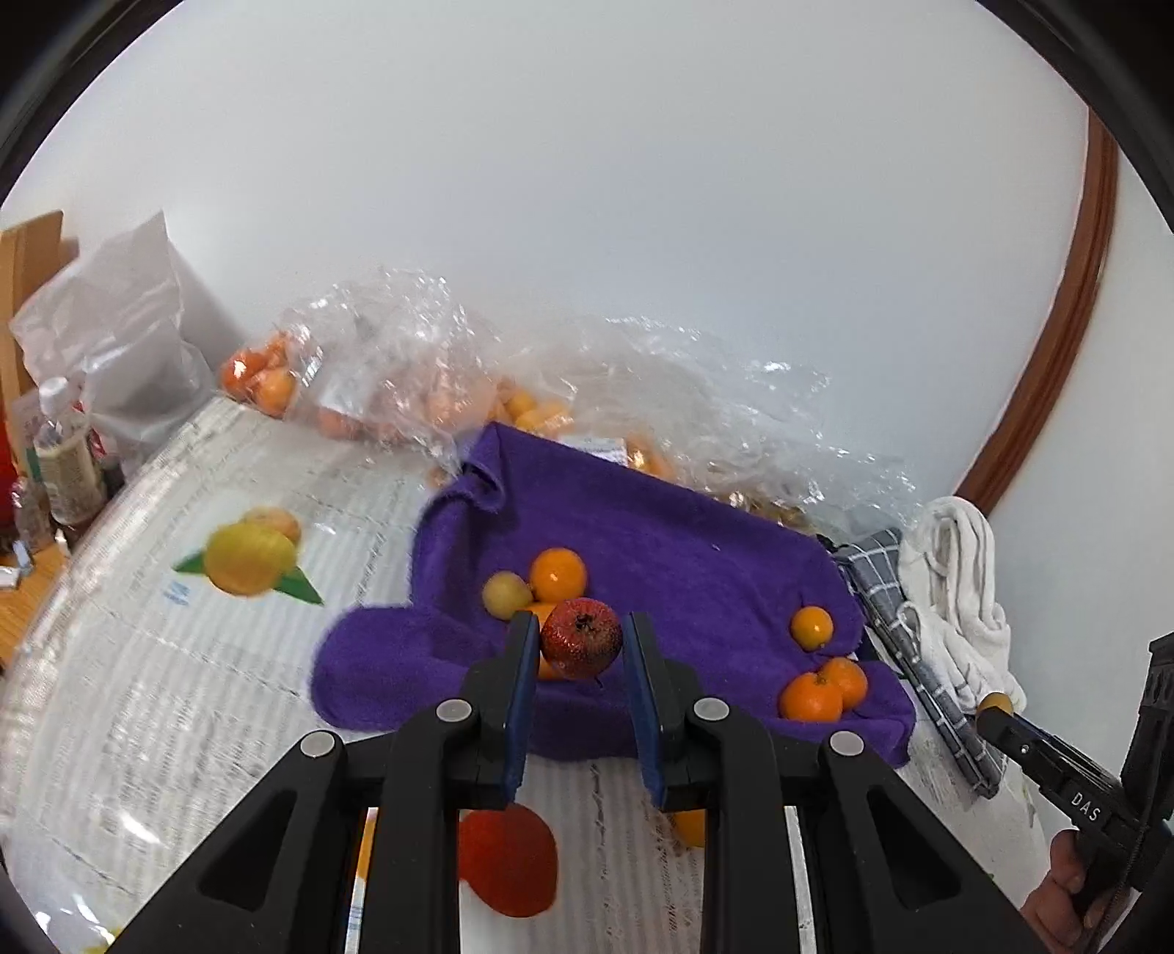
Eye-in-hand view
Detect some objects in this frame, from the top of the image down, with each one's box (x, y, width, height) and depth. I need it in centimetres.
- orange fruit: [220, 349, 48, 51]; 26.2 cm
- orange fruit: [252, 368, 44, 50]; 26.8 cm
- orange fruit: [505, 387, 33, 32]; 34.1 cm
- purple towel: [311, 425, 603, 340]; 33.2 cm
- yellow-green round fruit: [240, 506, 62, 39]; 21.9 cm
- yellow-green round fruit: [203, 522, 93, 74]; 18.9 cm
- dark checkered cloth: [833, 528, 172, 270]; 40.3 cm
- orange fruit: [530, 548, 58, 55]; 24.1 cm
- yellow-green round fruit: [481, 571, 52, 50]; 22.2 cm
- orange fruit: [790, 606, 44, 46]; 30.0 cm
- orange fruit: [819, 658, 49, 54]; 26.0 cm
- orange fruit: [778, 672, 66, 50]; 22.9 cm
- orange fruit: [671, 809, 35, 39]; 16.2 cm

